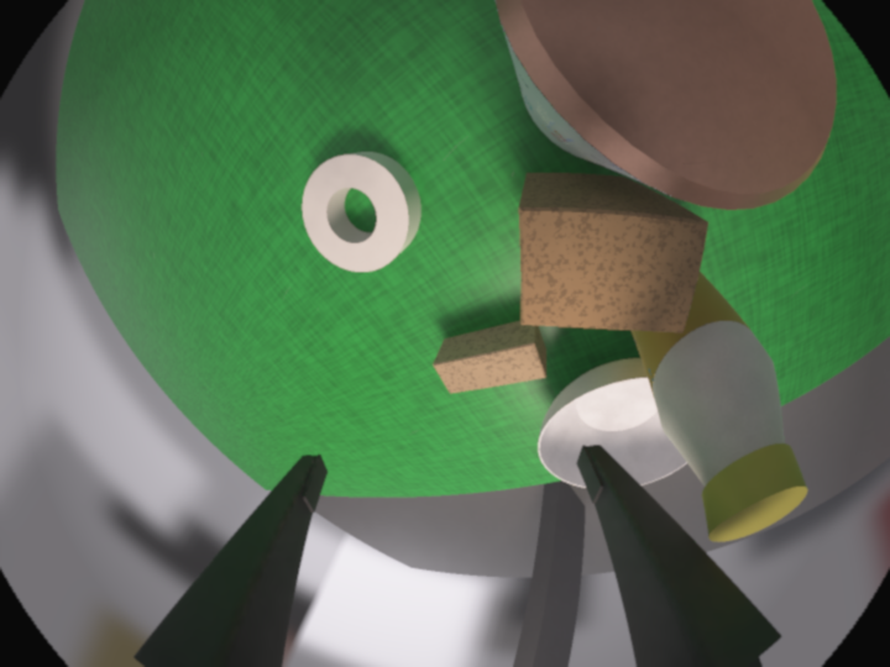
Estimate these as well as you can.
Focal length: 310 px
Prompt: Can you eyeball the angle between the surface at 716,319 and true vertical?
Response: Around 1 deg.

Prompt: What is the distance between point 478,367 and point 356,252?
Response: Around 0.10m.

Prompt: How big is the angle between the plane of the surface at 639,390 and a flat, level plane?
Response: Around 0 deg.

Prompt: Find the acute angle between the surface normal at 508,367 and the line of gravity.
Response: Around 0 deg.

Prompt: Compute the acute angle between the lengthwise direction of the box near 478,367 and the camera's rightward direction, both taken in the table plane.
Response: Around 26 deg.

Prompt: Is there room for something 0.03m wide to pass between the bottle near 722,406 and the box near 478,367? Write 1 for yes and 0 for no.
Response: 1

